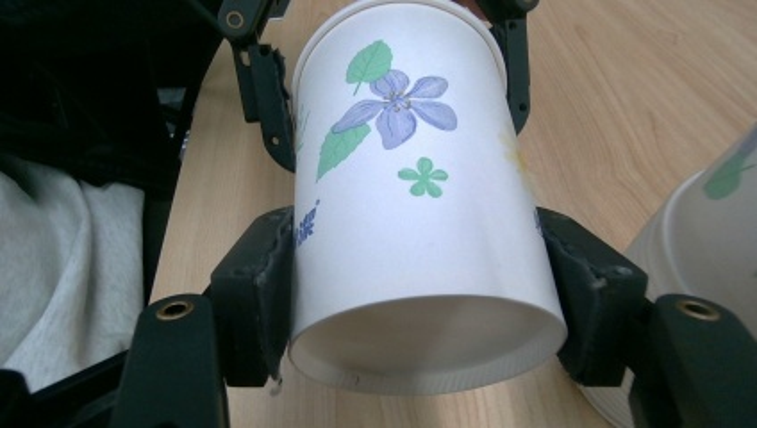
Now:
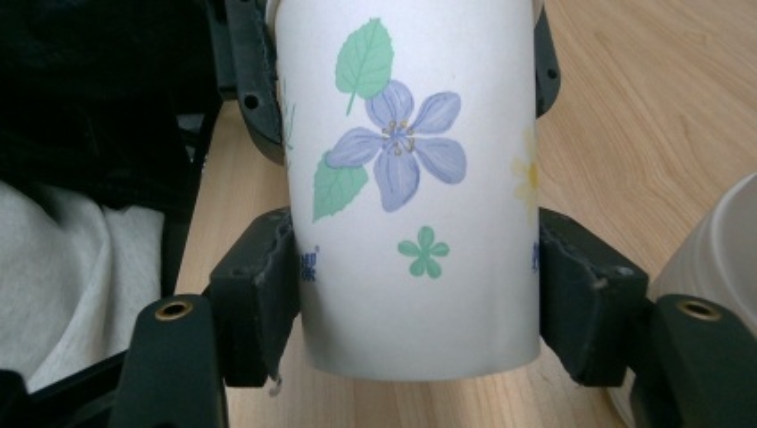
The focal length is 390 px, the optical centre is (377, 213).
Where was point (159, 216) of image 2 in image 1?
[139, 193]
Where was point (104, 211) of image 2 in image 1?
[83, 186]
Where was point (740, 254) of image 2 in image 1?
[684, 240]
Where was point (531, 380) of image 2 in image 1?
hidden
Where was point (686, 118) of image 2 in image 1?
[654, 114]
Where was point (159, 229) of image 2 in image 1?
[140, 206]
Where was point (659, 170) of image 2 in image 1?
[627, 162]
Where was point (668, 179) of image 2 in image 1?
[635, 171]
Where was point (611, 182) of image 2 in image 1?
[583, 173]
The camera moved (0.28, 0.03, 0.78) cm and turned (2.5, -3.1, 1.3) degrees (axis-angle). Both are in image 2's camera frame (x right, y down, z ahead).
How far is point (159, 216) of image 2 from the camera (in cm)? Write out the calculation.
Same point in image 1: (139, 193)
Lens distortion: small
Corrected for the turn = (139, 193) rotated by (-2.5, 3.1, -1.3) degrees = (167, 215)
Parallax in x = 167 - 159 = 8 px, too small to triangulate
Estimated depth ≈ 34.4 cm
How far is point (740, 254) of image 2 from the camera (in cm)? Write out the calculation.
Same point in image 1: (684, 240)
Lens distortion: small
Corrected for the turn = (684, 240) rotated by (-2.5, 3.1, -1.3) degrees = (722, 251)
Parallax in x = 722 - 740 = -18 px
Pixels from centre = 722 - 377 = 345 px
Depth = (focal length × move right - pixels from centre × move ahead) / parallax = (390 × 0.28 - 345 × 0.78) / (-18) = (109.2 - 269.1) / (-18) = -159.9 / (-18) = 8.9 cm
